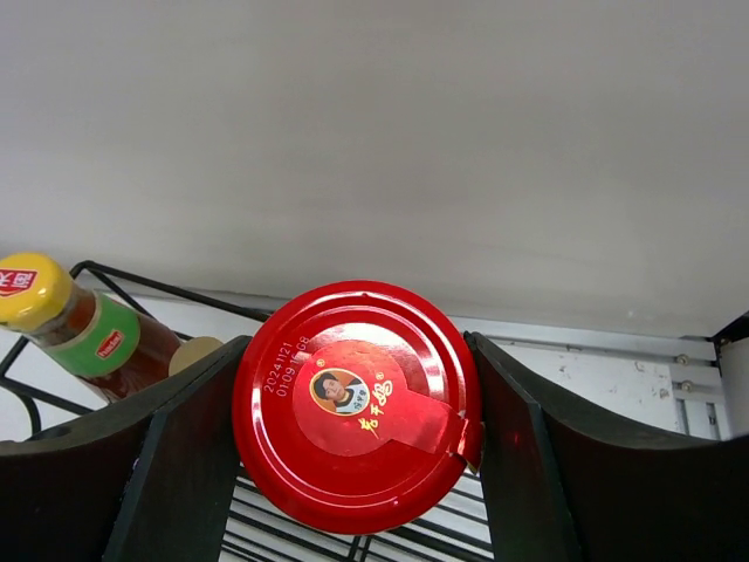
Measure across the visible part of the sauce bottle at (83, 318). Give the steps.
Real size ≈ 3.6 cm
Opposite edges: (58, 362), (98, 293)
Size in the image = √((98 - 58)² + (362 - 293)²) = 80 px
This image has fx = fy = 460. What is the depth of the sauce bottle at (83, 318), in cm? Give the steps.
Distance from the camera = focal length × real size / size in the image = 460 × 3.6 / 80 = 20.7 cm
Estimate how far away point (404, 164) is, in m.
0.342
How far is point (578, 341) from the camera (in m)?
0.517
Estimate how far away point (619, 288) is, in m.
0.445
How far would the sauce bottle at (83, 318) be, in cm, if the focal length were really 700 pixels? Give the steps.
Distance from the camera = focal length × real size / size in the image = 700 × 3.6 / 80 = 31.5 cm
